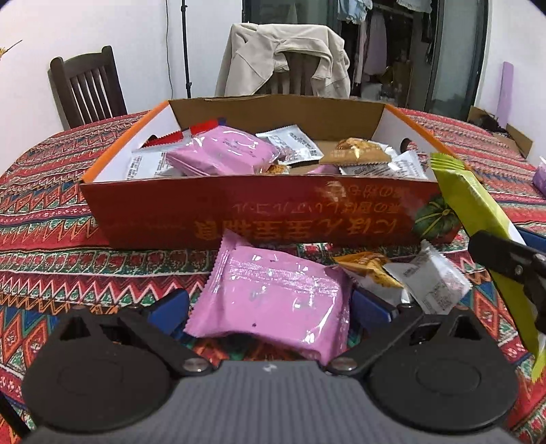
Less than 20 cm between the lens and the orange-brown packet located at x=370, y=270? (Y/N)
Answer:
Y
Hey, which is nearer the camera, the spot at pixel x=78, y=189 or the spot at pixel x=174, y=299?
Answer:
spot at pixel x=174, y=299
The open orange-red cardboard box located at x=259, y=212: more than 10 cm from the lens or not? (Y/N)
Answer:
Y
